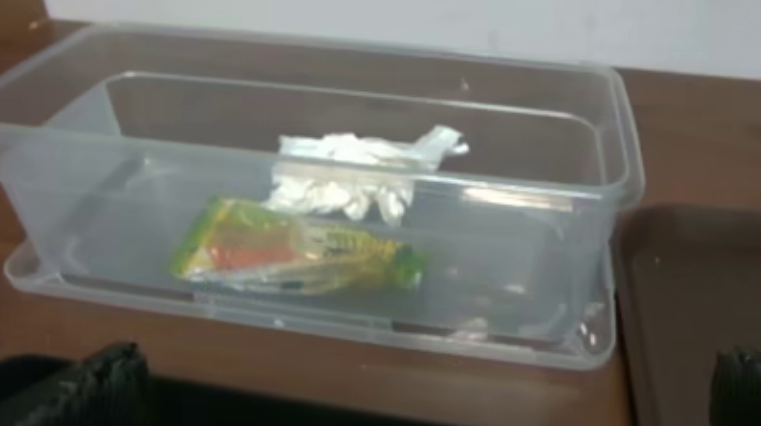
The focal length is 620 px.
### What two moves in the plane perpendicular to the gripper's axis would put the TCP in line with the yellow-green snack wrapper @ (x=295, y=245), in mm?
The sideways and vertical offset from the gripper's axis to the yellow-green snack wrapper @ (x=295, y=245) is 64 millimetres left and 95 millimetres down.

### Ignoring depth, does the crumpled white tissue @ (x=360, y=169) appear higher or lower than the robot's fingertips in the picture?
The crumpled white tissue @ (x=360, y=169) is higher in the picture.

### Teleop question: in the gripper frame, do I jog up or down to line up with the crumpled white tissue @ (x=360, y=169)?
In gripper coordinates, pointing straight at the crumpled white tissue @ (x=360, y=169) requires the gripper to move down.

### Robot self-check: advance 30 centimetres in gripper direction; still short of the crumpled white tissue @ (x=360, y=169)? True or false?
False

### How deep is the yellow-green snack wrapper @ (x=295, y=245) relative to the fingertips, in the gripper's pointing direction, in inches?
7.0 inches.

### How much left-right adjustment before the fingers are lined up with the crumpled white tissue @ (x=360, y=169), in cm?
2.9 centimetres left, approximately.

